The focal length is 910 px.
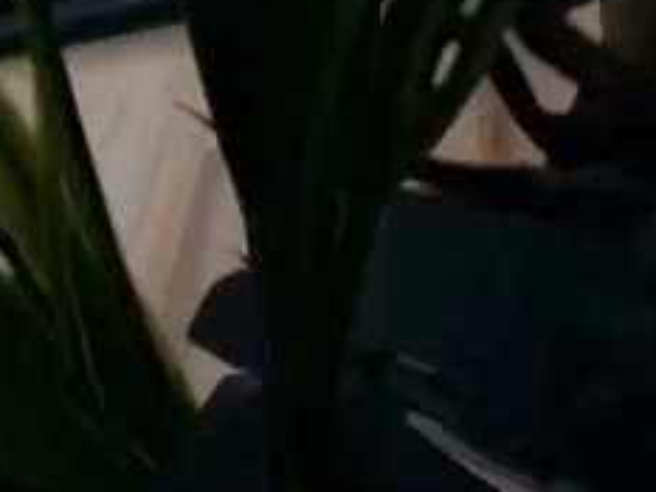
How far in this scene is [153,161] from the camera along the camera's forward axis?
18.47 inches

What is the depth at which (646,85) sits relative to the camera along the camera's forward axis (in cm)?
18.6

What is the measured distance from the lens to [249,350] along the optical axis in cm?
23.4

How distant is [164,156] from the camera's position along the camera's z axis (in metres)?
0.47

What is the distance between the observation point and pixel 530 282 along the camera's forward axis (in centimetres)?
15.9

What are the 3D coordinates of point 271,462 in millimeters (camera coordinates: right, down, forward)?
(-5, 20, 81)

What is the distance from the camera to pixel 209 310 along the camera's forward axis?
0.25 meters

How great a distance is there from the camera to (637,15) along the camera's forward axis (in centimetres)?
17.6

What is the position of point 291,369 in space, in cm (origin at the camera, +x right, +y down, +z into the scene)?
(-0.4, 1.3, 9.5)

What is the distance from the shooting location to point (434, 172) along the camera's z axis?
171mm

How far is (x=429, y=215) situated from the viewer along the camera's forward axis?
0.557 feet
